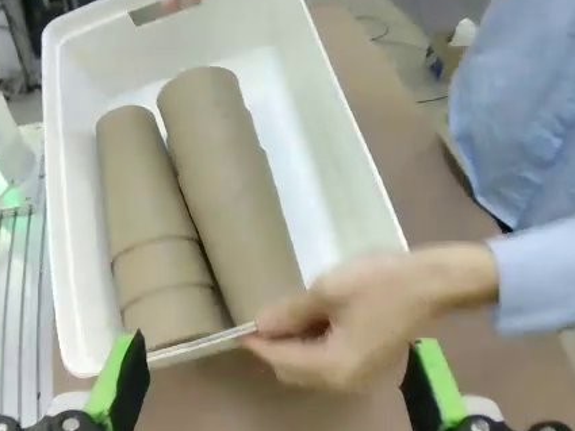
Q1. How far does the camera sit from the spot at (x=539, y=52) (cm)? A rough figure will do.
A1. 51 centimetres

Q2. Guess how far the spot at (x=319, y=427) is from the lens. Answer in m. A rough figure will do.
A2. 0.47 metres

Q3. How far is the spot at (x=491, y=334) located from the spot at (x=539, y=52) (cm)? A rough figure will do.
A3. 34 centimetres

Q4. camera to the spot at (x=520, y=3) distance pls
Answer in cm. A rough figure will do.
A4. 53 centimetres

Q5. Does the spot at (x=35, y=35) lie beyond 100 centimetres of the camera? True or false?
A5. true

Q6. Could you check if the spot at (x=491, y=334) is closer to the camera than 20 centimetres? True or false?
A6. false

